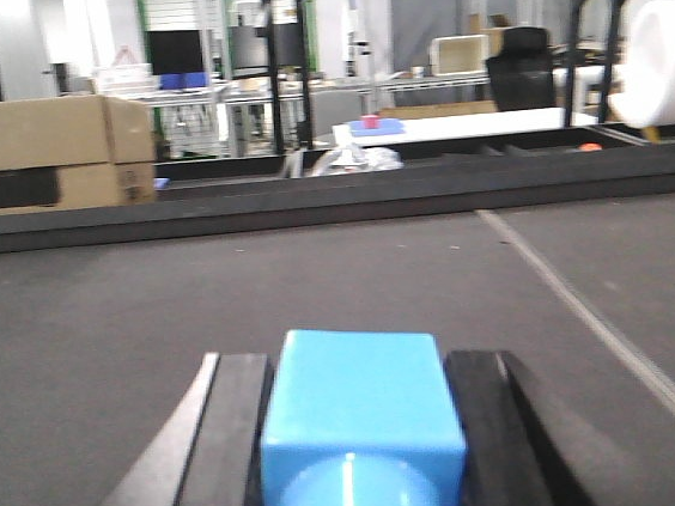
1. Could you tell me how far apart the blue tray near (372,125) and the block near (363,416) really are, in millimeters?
2392mm
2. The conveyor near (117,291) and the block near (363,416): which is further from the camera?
the conveyor
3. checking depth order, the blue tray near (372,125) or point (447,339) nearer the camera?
point (447,339)
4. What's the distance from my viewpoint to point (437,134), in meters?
2.219m
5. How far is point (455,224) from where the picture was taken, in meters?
1.109m
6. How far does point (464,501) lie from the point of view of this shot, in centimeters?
8.4cm
